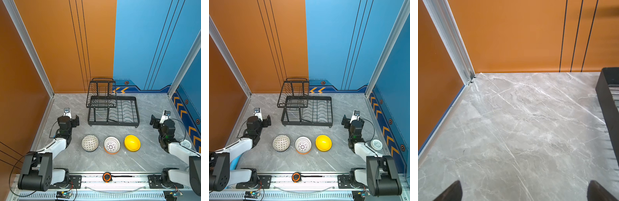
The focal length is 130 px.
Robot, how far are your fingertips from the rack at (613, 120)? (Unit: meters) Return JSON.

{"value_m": 0.199}

